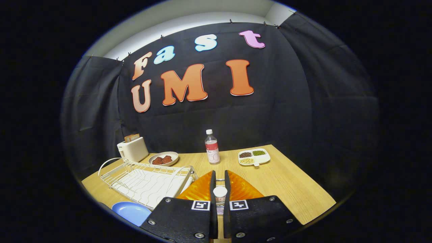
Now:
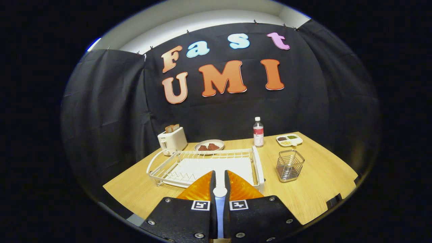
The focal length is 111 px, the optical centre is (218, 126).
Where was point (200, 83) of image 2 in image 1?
[162, 91]
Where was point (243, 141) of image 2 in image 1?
[202, 156]
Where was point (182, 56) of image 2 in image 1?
[150, 62]
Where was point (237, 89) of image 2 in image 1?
[197, 96]
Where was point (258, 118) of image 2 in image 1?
[210, 131]
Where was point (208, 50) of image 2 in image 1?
[173, 55]
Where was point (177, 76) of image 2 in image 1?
[143, 84]
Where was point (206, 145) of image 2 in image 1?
[162, 157]
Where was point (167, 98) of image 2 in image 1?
[135, 106]
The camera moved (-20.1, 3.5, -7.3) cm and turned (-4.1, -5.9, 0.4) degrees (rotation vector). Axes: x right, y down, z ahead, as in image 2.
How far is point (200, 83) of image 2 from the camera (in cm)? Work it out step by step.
In image 1: (162, 91)
Lens distortion: too large to triangulate
Depth by eye ≈ 77.3 cm
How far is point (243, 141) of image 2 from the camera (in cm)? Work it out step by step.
In image 1: (202, 156)
Lens distortion: too large to triangulate
Depth by eye ≈ 70.0 cm
